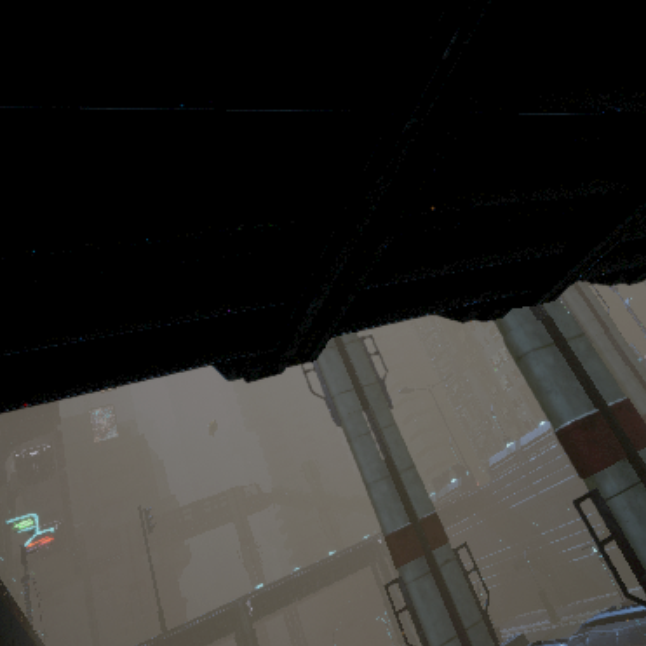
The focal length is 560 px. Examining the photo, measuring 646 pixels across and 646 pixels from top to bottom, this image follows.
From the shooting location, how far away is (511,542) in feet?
194

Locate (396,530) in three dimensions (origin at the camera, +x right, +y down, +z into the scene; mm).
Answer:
(2777, 7236, 20940)

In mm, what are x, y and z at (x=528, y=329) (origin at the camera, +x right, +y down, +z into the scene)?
(5051, 137, 13234)

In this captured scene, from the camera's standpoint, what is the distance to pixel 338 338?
79.1ft

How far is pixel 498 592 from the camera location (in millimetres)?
62341

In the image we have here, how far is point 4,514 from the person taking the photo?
73577 millimetres

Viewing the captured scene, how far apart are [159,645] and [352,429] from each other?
34.6 metres

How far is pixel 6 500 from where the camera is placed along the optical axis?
7444cm

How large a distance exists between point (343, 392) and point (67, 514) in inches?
2889

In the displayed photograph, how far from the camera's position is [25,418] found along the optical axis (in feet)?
221

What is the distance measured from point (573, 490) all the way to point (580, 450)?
4294 cm

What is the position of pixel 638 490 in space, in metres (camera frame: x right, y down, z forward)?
(6.77, 3.51, 11.83)

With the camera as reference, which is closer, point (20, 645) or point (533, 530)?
point (20, 645)

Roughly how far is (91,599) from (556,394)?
8624 cm

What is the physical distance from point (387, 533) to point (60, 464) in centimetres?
6673

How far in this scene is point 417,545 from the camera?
68.5 feet

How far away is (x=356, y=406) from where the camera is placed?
2292cm

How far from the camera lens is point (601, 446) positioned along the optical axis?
12.1m

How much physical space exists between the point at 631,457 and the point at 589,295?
20829 millimetres
